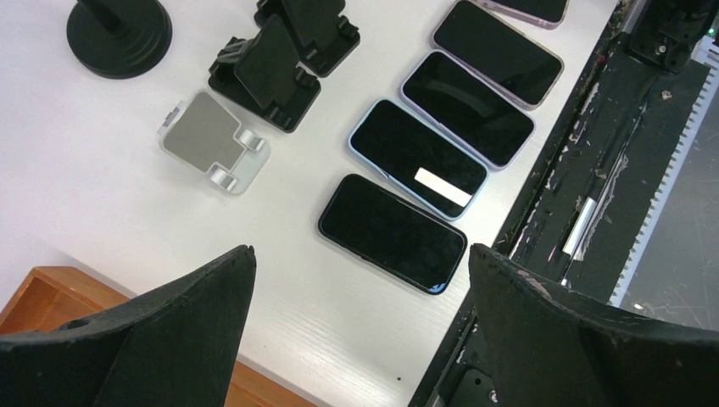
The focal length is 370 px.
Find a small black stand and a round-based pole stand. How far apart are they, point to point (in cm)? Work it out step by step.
Small black stand: pixel (258, 78), depth ≈ 34.2 cm
Round-based pole stand: pixel (118, 29), depth ≈ 40.9 cm
Offset across the image ≈ 19.5 cm
Depth offset = 40.9 - 34.2 = 6.7 cm
Straight-line distance = √(offset across the image² + depth offset²) = √(19.5² + 6.7²) = 20.6 cm
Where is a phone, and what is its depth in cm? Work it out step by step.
Position in the image: (390, 232)
Edge pixels: (329, 200), (455, 268)
Span in the image = √((455 - 329)² + (268 - 200)²) = 143 px
Real span ≈ 15.1 cm
Distance from the camera = focal length × real span / span in the image = 370 × 15.1 / 143 = 39.1 cm
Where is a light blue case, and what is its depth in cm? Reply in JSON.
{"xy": [368, 163], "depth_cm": 39.8}
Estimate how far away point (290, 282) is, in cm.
38.5
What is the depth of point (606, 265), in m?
0.39
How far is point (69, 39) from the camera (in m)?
0.41
